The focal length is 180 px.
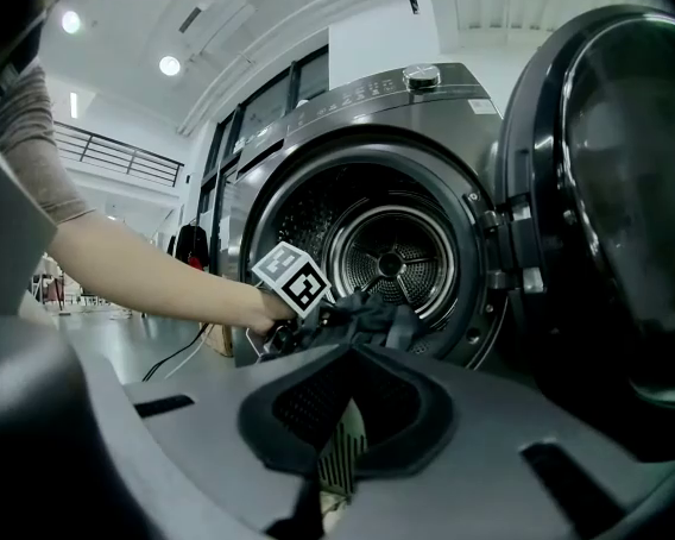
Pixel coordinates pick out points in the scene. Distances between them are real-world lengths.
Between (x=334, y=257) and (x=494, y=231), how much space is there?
652mm

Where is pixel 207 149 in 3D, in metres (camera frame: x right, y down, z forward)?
(-3.179, -2.798, 3.240)

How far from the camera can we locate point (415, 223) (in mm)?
643

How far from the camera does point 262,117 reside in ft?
8.415

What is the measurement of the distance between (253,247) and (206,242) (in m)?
3.137

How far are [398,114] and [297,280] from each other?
0.935 feet

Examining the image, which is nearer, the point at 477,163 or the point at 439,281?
the point at 477,163

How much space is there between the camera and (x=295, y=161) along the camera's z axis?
310 mm

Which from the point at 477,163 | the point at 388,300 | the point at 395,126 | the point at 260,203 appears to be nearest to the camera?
the point at 477,163

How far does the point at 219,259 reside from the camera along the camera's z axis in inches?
107.66

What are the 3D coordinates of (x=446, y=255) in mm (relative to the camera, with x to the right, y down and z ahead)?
(399, -51, 588)

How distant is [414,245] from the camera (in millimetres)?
654

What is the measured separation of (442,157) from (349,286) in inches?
24.82

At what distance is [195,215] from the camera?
3211 mm

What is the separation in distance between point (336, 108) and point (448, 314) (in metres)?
0.666

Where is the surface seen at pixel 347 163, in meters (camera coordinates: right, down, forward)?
(0.015, -0.178, 0.270)

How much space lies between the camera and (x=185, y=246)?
93.61 inches

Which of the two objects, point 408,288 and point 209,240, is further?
point 209,240

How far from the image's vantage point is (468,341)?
18.8cm

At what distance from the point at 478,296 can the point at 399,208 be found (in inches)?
21.74

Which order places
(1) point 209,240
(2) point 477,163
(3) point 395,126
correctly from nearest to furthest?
(2) point 477,163 → (3) point 395,126 → (1) point 209,240

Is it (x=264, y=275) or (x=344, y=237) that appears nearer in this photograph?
(x=264, y=275)

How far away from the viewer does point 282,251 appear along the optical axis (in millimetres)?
256
